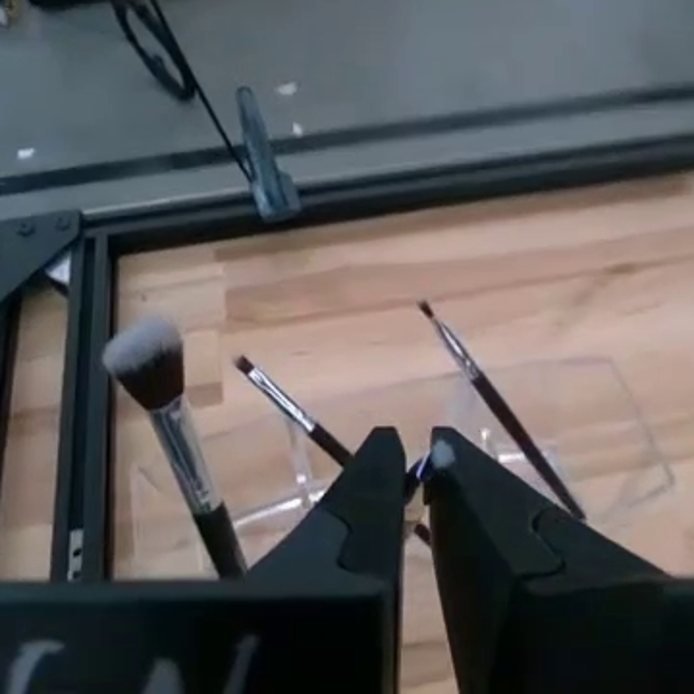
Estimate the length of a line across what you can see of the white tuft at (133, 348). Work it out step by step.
True size ~ 2.4 cm
Endpoints: (102, 362), (176, 329)
Size in pixels = sqrt((176 - 102)**2 + (362 - 329)**2) = 81 px
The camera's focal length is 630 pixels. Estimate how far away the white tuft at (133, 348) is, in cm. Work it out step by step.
Depth = focal length * true size / size in pixels = 630 * 2.4 / 81 = 18.7 cm
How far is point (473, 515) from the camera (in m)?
0.074
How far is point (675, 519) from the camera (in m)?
0.283
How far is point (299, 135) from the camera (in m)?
1.688
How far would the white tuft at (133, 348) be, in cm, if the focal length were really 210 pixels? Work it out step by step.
Depth = focal length * true size / size in pixels = 210 * 2.4 / 81 = 6.2 cm
